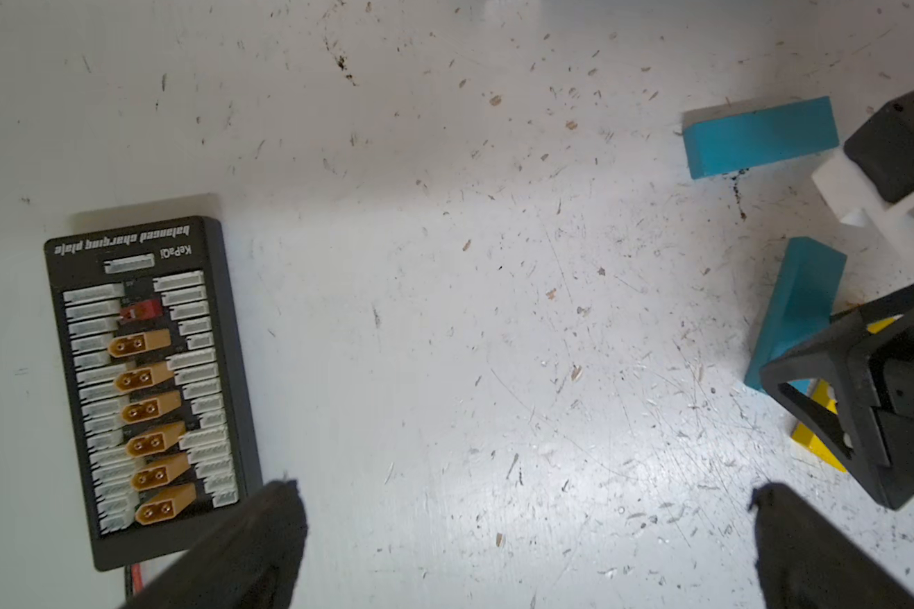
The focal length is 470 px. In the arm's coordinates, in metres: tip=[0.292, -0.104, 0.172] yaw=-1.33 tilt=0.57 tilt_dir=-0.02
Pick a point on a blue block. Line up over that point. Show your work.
Blue block: pixel (767, 136)
Going straight down, the gripper lands at: (477, 365)
Offset right in the picture ≈ 0.168 m
Offset up in the picture ≈ 0.123 m
Picture right, in the arm's axes = (cos(yaw), sin(yaw)) = (cos(-1.33), sin(-1.33)) = (0.238, -0.971)
Picture up, in the arm's axes = (-sin(yaw), cos(yaw)) = (0.971, 0.238)
Move = offset right × picture right + offset up × picture up = 0.168 × (0.238, -0.971) + 0.123 × (0.971, 0.238) = (0.159, -0.134) m
Goal = tip + move = (0.292, -0.104) + (0.159, -0.134) = (0.451, -0.238) m
Distance to move = √(0.159² + (-0.134)²) = 0.208 m
Already lined up (within 0.02 m)? 0.208 ≥ 0.02, so no
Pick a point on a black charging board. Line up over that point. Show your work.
Black charging board: pixel (138, 284)
Going straight down, the gripper lands at: (477, 365)
Offset right in the picture ≈ -0.160 m
Offset up in the picture ≈ 0.043 m
Picture right, in the arm's axes = (cos(yaw), sin(yaw)) = (cos(-1.33), sin(-1.33)) = (0.238, -0.971)
Picture up, in the arm's axes = (-sin(yaw), cos(yaw)) = (0.971, 0.238)
Move = offset right × picture right + offset up × picture up = -0.160 × (0.238, -0.971) + 0.043 × (0.971, 0.238) = (0.004, 0.166) m
Goal = tip + move = (0.292, -0.104) + (0.004, 0.166) = (0.296, 0.062) m
Distance to move = √(0.004² + 0.166²) = 0.166 m
Already lined up (within 0.02 m)? 0.166 ≥ 0.02, so no
